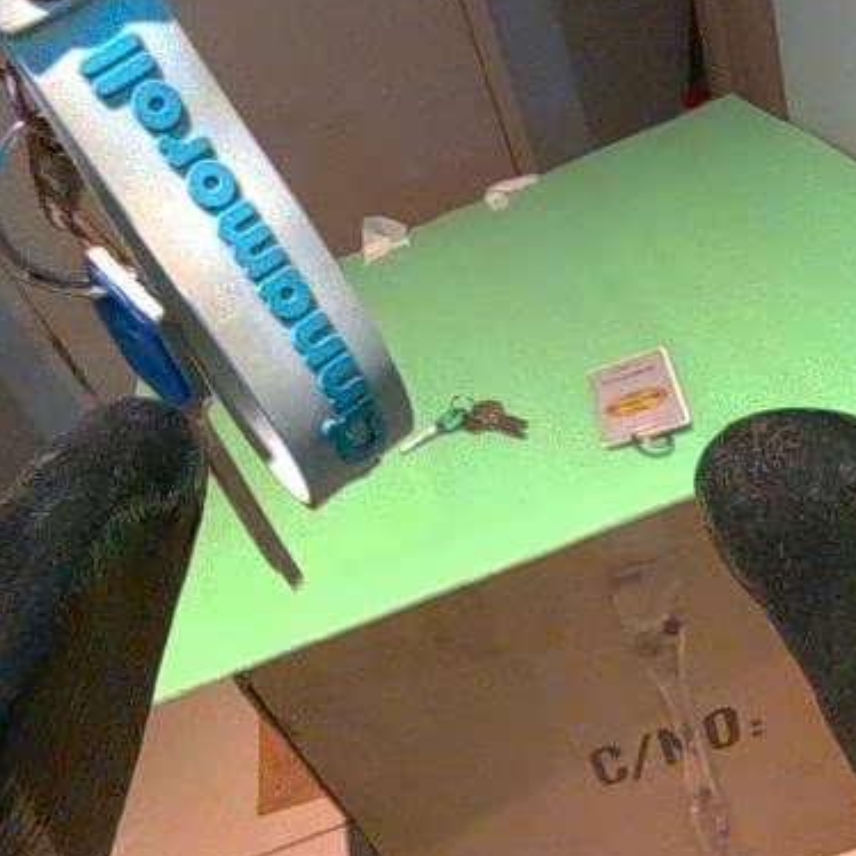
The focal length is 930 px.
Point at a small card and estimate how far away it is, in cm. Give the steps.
Pixel: (637, 392)
Endpoints: (596, 413), (678, 385)
Span in the image = √((678 - 596)² + (413 - 385)²) = 87 px
True span ≈ 5.2 cm
Depth = focal length · true span / span in the image = 930 · 5.2 / 87 = 55.6 cm
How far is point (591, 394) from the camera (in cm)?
59.1
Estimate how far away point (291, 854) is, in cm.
97.7
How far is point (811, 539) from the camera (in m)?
0.083
